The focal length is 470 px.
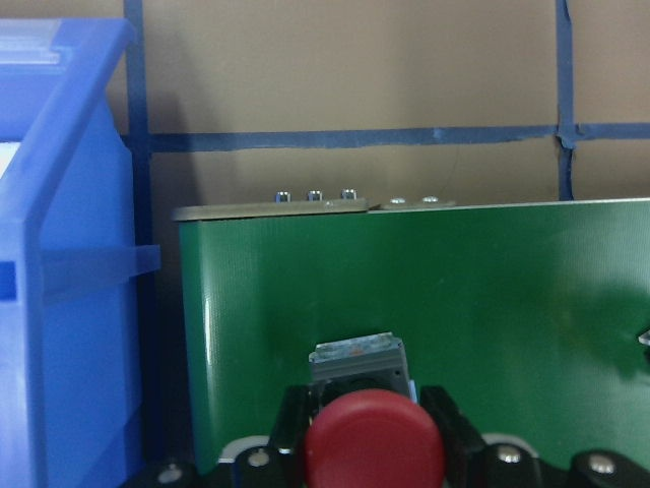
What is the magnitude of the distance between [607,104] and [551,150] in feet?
0.15

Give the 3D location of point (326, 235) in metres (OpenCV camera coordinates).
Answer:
(-0.001, -0.003, 0.195)

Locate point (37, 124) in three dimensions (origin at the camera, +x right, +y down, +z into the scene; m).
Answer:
(-0.094, -0.038, 0.150)

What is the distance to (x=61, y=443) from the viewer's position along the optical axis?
156 millimetres

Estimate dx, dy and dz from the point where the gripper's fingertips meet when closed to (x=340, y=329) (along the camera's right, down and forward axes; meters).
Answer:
(-0.007, -0.022, 0.037)

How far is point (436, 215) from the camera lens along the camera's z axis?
19.9 centimetres

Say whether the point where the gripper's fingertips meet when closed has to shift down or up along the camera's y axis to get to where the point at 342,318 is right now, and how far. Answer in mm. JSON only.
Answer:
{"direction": "up", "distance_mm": 27}

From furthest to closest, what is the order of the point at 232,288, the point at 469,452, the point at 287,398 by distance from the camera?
the point at 232,288, the point at 287,398, the point at 469,452

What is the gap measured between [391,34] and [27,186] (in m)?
0.20

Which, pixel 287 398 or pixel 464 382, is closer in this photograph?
pixel 287 398

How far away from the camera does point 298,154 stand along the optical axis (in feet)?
0.85

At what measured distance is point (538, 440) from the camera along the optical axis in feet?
0.67

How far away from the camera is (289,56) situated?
25.8 cm

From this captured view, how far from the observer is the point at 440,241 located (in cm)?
20.0

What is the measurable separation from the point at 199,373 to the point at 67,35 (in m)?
0.15

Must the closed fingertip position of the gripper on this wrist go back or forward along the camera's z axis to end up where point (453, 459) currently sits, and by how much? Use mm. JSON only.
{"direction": "back", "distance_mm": 40}

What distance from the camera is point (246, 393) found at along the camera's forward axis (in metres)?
0.20

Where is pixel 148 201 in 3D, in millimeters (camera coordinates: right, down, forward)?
(-97, -22, 252)

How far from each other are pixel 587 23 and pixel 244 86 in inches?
8.00

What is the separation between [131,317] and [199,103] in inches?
4.67

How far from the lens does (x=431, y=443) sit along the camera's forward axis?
123 millimetres

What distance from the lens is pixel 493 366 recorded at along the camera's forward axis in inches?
7.99

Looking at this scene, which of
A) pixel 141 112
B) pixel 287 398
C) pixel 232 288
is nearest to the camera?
pixel 287 398

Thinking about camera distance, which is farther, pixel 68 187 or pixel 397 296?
pixel 397 296

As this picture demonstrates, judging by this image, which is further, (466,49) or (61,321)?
(466,49)

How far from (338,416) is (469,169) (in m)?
0.19

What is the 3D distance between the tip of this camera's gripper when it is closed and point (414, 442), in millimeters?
40
